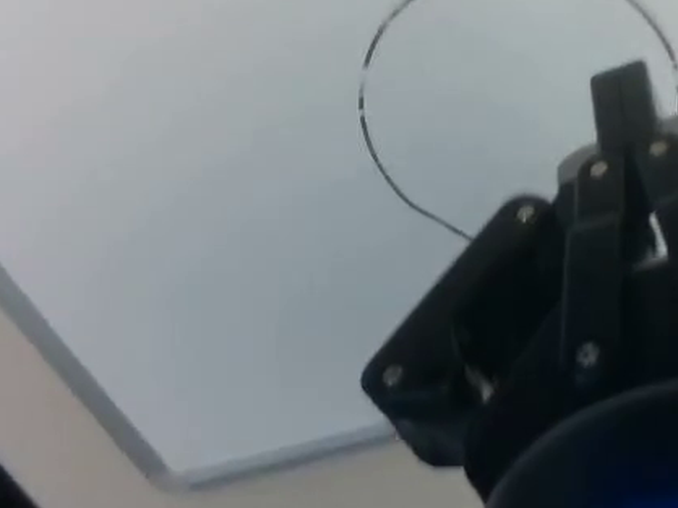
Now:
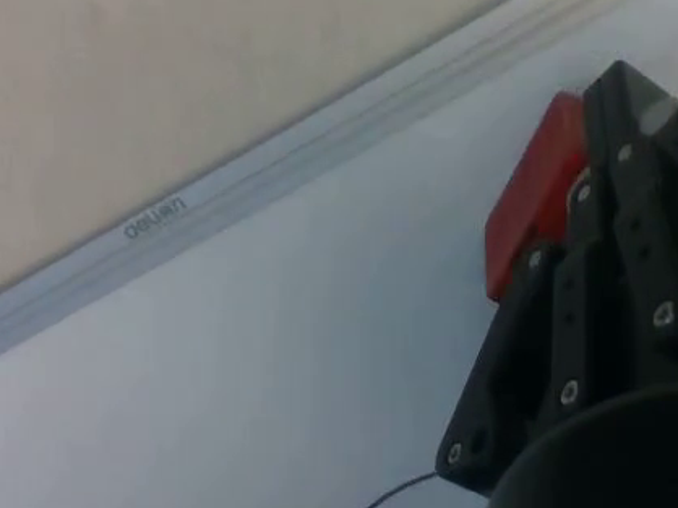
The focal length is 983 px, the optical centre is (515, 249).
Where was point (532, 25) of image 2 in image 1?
out of view
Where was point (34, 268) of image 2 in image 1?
out of view
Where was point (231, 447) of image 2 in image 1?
out of view
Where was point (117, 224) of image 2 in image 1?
out of view
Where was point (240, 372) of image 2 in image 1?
out of view
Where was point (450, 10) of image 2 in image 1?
out of view
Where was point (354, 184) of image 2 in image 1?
out of view
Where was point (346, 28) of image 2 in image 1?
out of view
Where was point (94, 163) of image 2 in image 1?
out of view
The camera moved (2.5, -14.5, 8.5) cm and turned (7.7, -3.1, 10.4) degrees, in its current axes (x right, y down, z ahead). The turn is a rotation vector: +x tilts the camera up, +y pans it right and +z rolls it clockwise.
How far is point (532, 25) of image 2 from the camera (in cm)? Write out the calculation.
Match in image 1: out of view, so can't triangulate
Depth by eye ≈ 28.0 cm
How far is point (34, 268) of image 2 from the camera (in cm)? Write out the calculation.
Match in image 1: out of view, so can't triangulate
Depth by eye ≈ 31.5 cm
